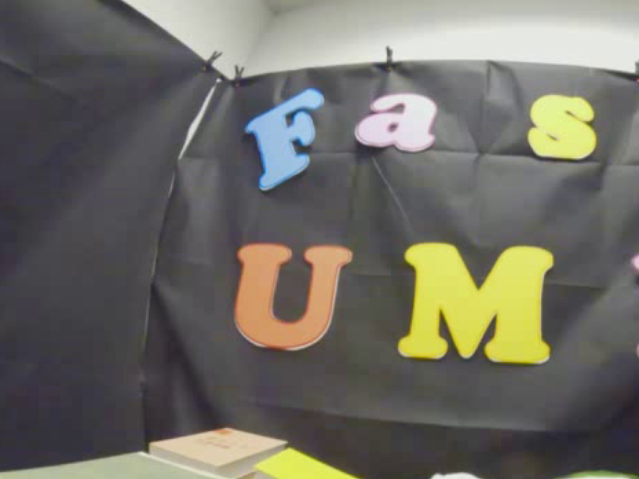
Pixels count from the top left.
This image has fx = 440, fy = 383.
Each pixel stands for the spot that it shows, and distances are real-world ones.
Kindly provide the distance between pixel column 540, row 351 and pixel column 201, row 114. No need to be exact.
Close to 140 centimeters.
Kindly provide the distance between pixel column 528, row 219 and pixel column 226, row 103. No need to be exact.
Close to 115 centimeters.
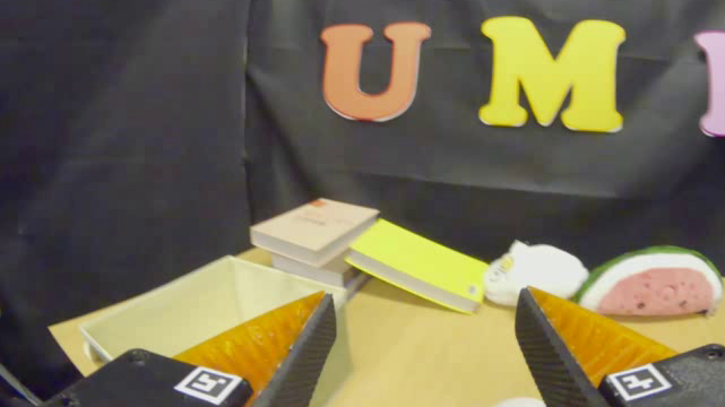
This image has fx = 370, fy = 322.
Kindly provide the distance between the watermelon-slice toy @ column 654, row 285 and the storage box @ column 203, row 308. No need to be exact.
Close to 71 centimeters.
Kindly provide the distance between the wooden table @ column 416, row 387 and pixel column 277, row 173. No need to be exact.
Close to 90 centimeters.
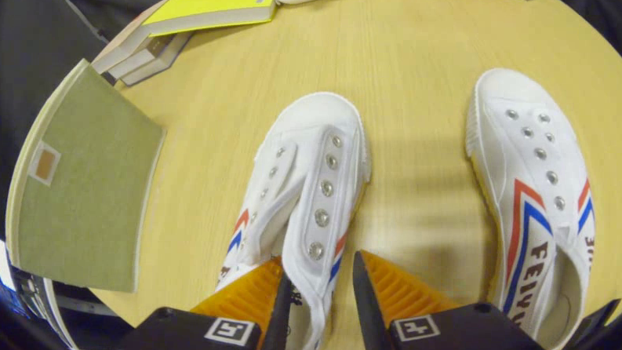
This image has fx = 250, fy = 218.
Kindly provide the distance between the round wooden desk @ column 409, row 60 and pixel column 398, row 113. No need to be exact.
Close to 8 centimeters.
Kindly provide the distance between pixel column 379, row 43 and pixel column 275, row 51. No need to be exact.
Close to 15 centimeters.
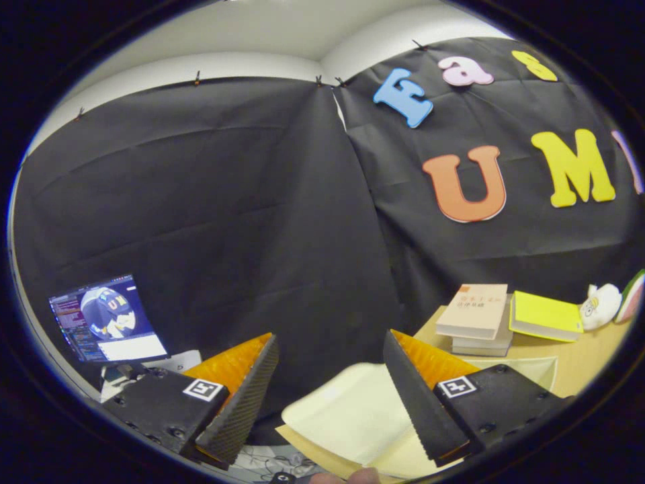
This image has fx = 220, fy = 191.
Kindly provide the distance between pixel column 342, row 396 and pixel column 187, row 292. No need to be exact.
Close to 63 centimeters.
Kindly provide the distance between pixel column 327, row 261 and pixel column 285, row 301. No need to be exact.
Close to 24 centimeters.
